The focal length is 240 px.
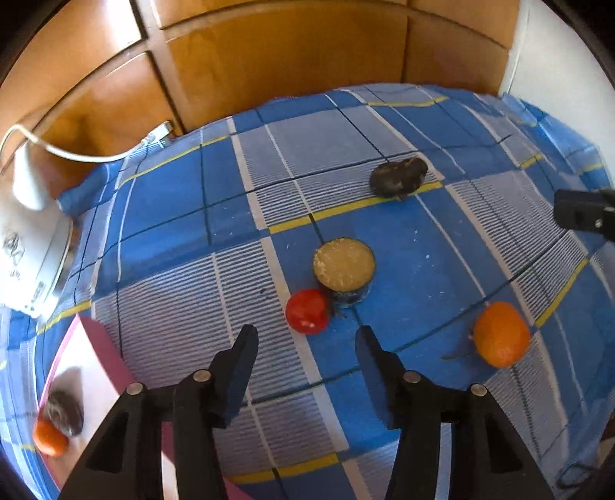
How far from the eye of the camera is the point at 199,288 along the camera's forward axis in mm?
152

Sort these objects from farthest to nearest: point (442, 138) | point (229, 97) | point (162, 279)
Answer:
point (229, 97) > point (442, 138) > point (162, 279)

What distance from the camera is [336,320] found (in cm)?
14.0

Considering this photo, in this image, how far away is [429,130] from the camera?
0.744 ft

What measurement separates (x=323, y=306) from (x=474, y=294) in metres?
0.114

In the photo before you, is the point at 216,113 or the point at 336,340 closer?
the point at 336,340

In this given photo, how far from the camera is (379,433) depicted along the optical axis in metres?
0.105

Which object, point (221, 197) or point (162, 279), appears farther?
point (221, 197)

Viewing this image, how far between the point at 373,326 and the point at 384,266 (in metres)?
0.043

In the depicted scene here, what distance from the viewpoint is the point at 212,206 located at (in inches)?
7.31

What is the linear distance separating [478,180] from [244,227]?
238mm

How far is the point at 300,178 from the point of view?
19.4 cm

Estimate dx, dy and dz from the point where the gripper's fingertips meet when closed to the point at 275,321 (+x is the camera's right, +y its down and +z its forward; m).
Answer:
(-0.018, -0.002, 0.011)

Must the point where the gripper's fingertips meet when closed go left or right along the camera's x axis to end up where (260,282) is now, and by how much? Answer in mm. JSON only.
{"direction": "left", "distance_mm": 29}

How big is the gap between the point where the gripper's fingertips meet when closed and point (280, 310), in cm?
2.3

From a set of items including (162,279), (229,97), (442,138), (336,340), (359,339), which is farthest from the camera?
(229,97)

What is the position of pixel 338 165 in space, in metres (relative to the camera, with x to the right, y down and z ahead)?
(0.030, -0.094, 0.201)

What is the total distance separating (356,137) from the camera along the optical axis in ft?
0.720

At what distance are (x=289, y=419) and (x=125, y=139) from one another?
0.393 metres

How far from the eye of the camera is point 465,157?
0.204 metres

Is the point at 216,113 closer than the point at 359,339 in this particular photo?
No

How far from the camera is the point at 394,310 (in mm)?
140

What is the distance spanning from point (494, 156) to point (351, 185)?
0.223 m

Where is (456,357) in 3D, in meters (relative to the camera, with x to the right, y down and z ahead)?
(0.096, 0.057, 0.121)

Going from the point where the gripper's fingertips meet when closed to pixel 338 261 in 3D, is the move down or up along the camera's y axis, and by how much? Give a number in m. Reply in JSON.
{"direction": "up", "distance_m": 0.038}

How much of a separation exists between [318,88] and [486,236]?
0.318m

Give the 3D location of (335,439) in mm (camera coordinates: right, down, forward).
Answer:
(17, 95, 106)
